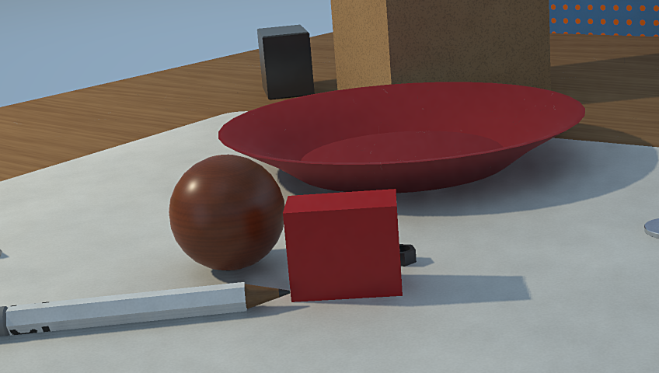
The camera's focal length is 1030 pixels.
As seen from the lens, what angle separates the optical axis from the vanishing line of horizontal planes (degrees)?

16 deg

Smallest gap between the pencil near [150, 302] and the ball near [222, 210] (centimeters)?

2.1 cm

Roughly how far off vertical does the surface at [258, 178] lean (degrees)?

40 deg

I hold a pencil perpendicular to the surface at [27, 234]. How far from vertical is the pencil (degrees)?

0 deg

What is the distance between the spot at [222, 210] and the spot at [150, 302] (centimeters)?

4.2 cm

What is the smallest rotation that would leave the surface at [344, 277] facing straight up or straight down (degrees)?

90 deg

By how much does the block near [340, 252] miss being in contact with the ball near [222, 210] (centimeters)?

1.0 cm

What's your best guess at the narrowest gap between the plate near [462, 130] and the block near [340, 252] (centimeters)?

6.6 cm

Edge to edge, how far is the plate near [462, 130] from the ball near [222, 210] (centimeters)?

4.2 cm

